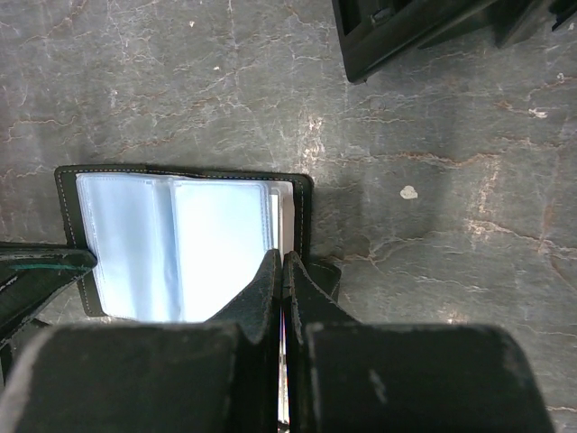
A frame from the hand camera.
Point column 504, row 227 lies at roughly 146 millimetres from the camera.
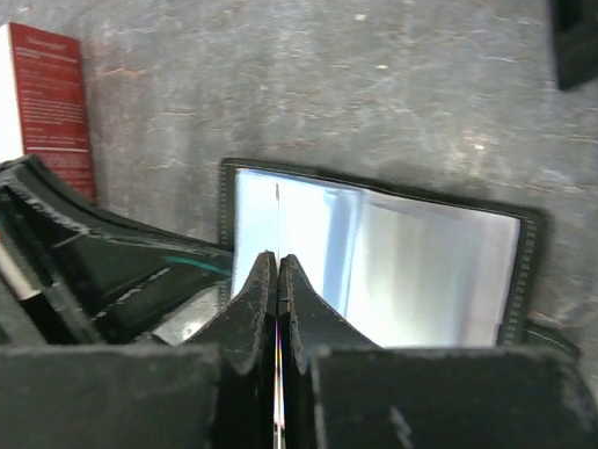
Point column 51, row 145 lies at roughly 332 millimetres from the camera.
